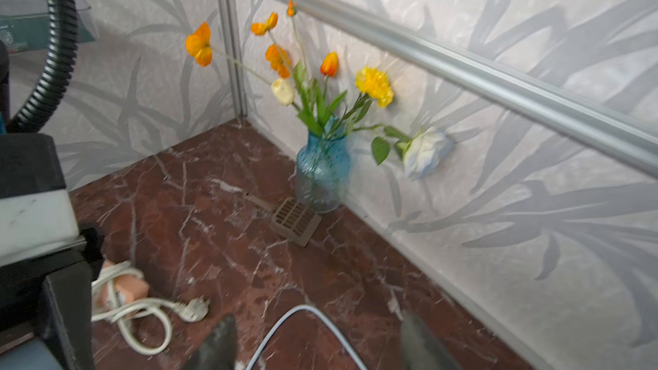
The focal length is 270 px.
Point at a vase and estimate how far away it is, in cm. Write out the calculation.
Position in the image: (324, 161)
Opposite edges: (296, 170), (348, 176)
Size in the image = sqrt((348 - 296)^2 + (176 - 170)^2) = 52 px
Actual size ≈ 12.0 cm
Depth = focal length * actual size / size in the image = 270 * 12.0 / 52 = 62.3 cm
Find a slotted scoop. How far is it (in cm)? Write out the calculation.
Position in the image: (295, 221)
Opposite edges: (244, 194), (314, 231)
Size in the image = sqrt((314 - 244)^2 + (231 - 194)^2) = 79 px
Actual size ≈ 19.4 cm
Depth = focal length * actual size / size in the image = 270 * 19.4 / 79 = 66.3 cm
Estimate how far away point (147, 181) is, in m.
0.671
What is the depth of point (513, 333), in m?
0.513
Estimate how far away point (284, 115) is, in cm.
76.6
